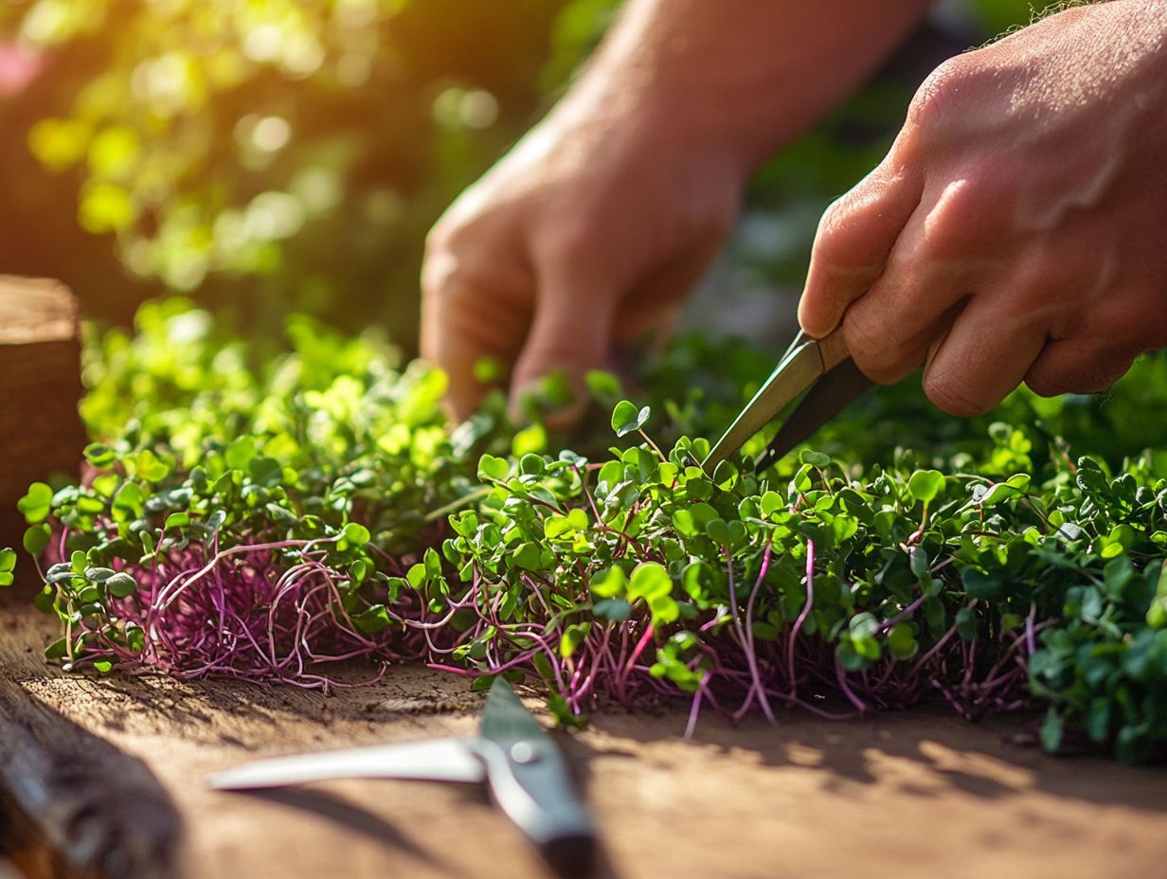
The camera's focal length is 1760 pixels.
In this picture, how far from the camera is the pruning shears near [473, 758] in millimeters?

435

